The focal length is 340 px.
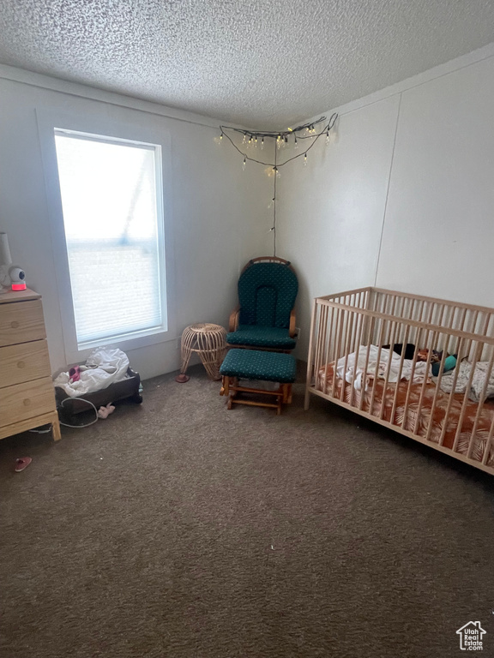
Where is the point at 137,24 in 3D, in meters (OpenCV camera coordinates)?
(-0.53, -1.49, 1.65)

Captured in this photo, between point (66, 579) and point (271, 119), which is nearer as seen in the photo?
point (66, 579)

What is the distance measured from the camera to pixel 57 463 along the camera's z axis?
2018mm

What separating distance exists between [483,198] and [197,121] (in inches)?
89.9

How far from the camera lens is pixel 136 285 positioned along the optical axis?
2.99m

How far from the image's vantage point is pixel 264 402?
275 centimetres

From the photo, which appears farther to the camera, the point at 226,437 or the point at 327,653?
the point at 226,437

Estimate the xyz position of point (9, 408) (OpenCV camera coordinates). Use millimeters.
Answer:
(-1405, 470, 2008)

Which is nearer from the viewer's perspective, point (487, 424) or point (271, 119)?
point (487, 424)

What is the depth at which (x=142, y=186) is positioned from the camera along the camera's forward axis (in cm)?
283

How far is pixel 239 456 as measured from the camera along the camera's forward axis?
2.10m

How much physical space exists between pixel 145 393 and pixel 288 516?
65.0 inches

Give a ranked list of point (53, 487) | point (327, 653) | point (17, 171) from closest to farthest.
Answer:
point (327, 653), point (53, 487), point (17, 171)

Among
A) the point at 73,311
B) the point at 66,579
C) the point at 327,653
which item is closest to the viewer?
the point at 327,653

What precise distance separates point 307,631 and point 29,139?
9.82ft

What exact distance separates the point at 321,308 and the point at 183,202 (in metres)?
1.57

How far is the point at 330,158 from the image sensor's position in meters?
2.99

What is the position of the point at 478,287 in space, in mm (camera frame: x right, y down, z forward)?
(1533, -275, 2238)

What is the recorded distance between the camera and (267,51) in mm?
1913

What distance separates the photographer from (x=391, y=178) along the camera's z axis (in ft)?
8.55

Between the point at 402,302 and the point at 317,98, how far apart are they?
1718 mm

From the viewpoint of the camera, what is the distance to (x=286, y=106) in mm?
2766

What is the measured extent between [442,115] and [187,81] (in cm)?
172
